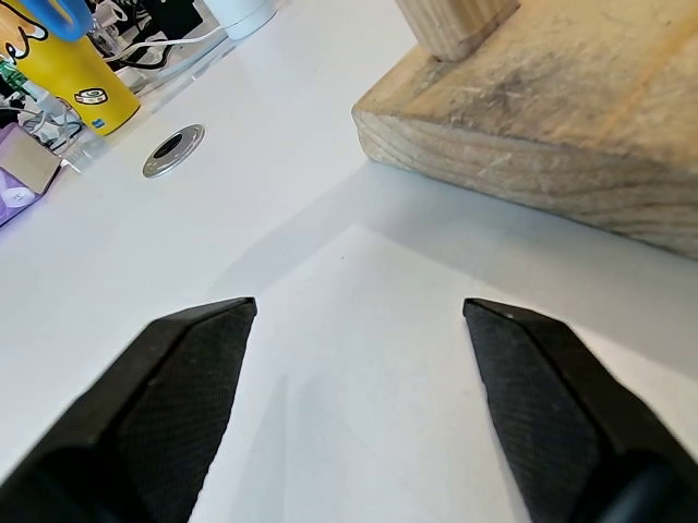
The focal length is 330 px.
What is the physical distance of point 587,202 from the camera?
94 millimetres

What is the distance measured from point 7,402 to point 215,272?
127 millimetres

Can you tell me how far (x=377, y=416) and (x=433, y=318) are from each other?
0.114 ft

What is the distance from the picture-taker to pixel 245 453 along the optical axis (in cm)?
9.8

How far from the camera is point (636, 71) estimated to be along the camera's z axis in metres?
0.089

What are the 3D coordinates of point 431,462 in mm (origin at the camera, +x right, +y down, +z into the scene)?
(19, 45, 84)

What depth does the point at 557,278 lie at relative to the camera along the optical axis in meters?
0.097

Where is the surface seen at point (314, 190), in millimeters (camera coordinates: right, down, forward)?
(-20, -47, 164)

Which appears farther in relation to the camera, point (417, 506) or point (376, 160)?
point (376, 160)

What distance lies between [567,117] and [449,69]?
6.1cm

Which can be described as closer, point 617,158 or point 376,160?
point 617,158

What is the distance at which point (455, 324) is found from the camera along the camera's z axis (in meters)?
0.102

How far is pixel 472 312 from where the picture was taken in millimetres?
95

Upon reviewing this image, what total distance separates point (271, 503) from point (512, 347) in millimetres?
75

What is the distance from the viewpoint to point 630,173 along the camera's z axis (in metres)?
0.079

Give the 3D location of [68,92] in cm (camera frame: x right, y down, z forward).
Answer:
(-33.2, -22.3, 37.7)

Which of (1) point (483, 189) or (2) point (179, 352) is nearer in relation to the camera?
(2) point (179, 352)

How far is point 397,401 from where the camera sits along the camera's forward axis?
9.4 cm

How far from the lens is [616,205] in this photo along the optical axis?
8.7 cm

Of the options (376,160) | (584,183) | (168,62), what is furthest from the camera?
(168,62)

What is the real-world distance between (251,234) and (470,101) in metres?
0.111

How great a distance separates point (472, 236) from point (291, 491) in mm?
97

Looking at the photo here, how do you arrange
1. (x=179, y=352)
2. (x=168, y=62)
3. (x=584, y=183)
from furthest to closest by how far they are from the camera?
1. (x=168, y=62)
2. (x=584, y=183)
3. (x=179, y=352)
